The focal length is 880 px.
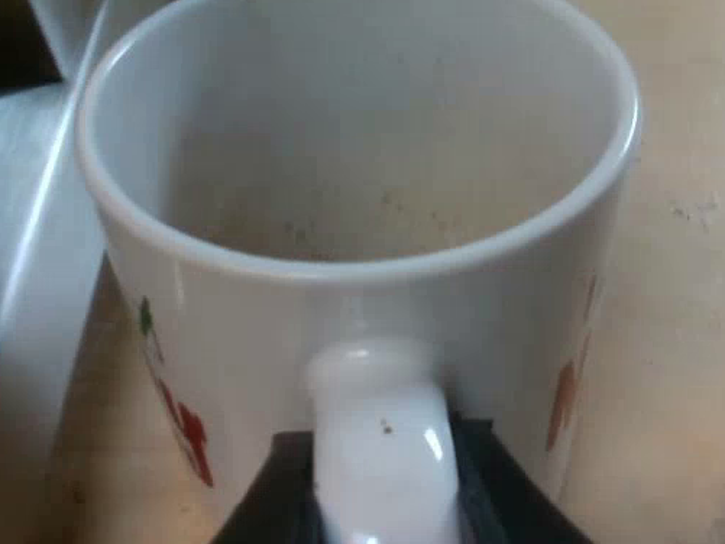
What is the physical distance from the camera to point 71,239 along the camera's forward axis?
0.20 metres

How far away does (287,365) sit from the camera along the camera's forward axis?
4.55 inches

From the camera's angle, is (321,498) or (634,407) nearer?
(321,498)

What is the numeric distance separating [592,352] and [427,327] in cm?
12.1

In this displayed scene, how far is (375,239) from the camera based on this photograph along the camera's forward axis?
7.47 inches

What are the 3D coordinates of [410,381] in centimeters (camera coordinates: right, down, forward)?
(0.6, 1.3, 10.5)

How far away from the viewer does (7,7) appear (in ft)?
0.66

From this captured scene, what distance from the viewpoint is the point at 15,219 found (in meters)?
0.19

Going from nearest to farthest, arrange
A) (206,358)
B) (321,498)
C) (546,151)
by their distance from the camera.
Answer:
1. (321,498)
2. (206,358)
3. (546,151)

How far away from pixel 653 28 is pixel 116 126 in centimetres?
21.7

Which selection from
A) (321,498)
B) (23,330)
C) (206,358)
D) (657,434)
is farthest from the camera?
(657,434)

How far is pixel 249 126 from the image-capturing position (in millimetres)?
166

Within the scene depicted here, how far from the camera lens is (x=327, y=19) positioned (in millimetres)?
161

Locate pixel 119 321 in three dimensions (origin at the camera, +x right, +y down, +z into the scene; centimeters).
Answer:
(-6.4, 1.3, 23.6)

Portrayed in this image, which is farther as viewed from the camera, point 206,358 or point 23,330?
point 23,330

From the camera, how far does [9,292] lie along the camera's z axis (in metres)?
0.18

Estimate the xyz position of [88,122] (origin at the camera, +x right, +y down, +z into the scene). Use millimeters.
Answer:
(-39, -22, 130)

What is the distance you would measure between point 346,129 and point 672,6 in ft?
0.59

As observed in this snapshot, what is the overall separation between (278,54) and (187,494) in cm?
10.4

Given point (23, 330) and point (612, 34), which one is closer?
point (23, 330)

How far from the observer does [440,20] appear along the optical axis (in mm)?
160

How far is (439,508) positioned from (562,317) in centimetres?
4.6

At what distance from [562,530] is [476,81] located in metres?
0.10
